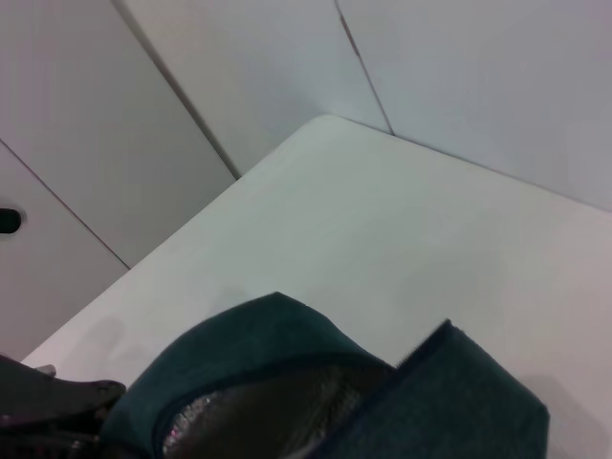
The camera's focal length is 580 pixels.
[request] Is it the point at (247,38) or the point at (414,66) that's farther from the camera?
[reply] The point at (247,38), I'd say.
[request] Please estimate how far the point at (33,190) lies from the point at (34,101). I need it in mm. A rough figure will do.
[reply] Somewhere around 181 mm.
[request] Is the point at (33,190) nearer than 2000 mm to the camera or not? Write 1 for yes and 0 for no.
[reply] 1
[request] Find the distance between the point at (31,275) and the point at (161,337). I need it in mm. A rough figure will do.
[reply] They're about 732 mm apart.
